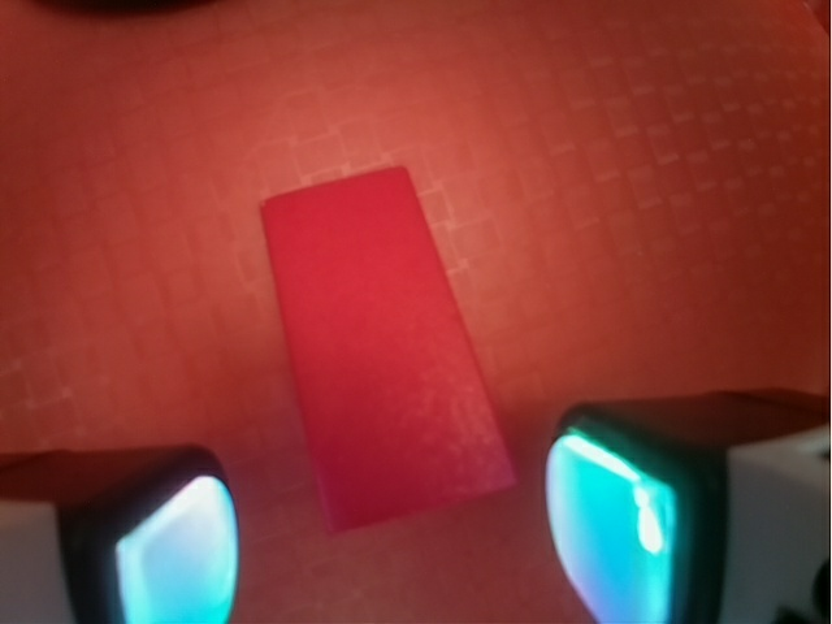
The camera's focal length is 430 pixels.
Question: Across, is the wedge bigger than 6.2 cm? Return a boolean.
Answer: false

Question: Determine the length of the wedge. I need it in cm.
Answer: 5.8 cm

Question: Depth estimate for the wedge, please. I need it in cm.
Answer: 7.2 cm

